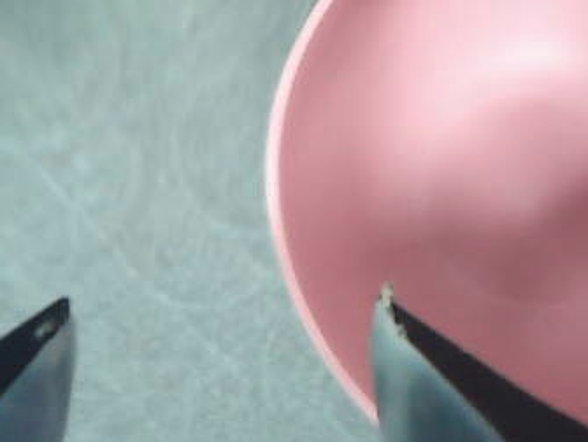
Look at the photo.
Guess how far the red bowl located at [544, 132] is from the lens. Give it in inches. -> 10.1 in
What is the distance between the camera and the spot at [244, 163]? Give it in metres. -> 0.277 m
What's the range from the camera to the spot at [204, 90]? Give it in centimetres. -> 27.6 cm
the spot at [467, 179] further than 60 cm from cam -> no
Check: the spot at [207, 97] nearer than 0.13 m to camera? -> no
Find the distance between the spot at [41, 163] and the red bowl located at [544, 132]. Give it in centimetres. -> 17.1 cm
